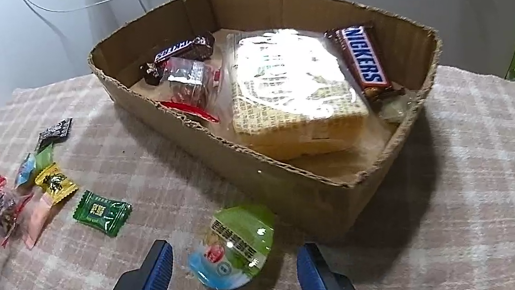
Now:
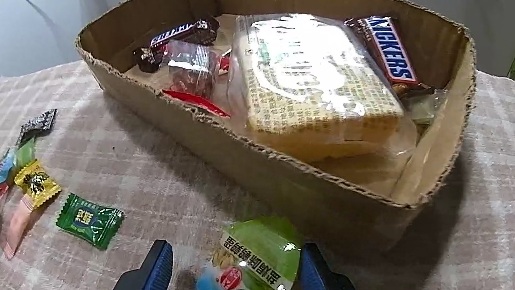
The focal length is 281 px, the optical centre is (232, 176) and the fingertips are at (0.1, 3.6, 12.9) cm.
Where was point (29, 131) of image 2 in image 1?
[47, 138]
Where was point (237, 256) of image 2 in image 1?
[221, 235]
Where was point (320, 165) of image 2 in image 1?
[295, 161]
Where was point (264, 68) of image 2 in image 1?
[246, 80]
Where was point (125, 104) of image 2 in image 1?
[133, 114]
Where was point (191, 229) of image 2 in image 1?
[187, 217]
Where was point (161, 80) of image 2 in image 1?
[163, 92]
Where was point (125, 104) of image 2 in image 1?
[133, 113]
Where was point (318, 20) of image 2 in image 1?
[299, 34]
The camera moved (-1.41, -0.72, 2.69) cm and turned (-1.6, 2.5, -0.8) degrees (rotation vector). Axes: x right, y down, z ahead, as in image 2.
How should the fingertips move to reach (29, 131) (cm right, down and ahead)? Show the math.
In image 1: (47, 138)
Lens distortion: too large to triangulate
Depth by eye ≈ 21.2 cm
Right of the camera ≈ -19.2 cm
Down from the camera ≈ -4.2 cm
From the fingertips = (right, down, depth) − fingertips = (-19.2, -4.2, 21.2) − (0.1, 3.6, 12.9) = (-19.3, -7.8, 8.3) cm
Between the fingers? no
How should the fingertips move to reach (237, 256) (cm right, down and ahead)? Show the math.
In image 1: (221, 235)
Lens distortion: small
Corrected for the turn = (221, 235) rotated by (1.6, -2.5, 0.8) degrees = (208, 227)
Shift in x = 208 − 237 = -29 px
Pixels from centre = 208 − 232 = -24 px
Depth = (focal length × move right − pixels from centre × move ahead) ÷ shift = (281 × (-1.41) − (-24) × 2.69) ÷ (-29) = (-396.21 − (-64.56)) ÷ (-29) = -331.65 ÷ (-29) = 11.4 cm
Right of the camera = (x − centre x) × depth ÷ focal length = (237 − 232) × 11.4 ÷ 281 = 0.2 cm
Down from the camera = (y − centre y) × depth ÷ focal length = (256 − 176) × 11.4 ÷ 281 = 3.2 cm
From the fingertips = (right, down, depth) − fingertips = (0.2, 3.2, 11.4) − (0.1, 3.6, 12.9) = (0.1, -0.4, -1.5) cm
Between the fingers? yes
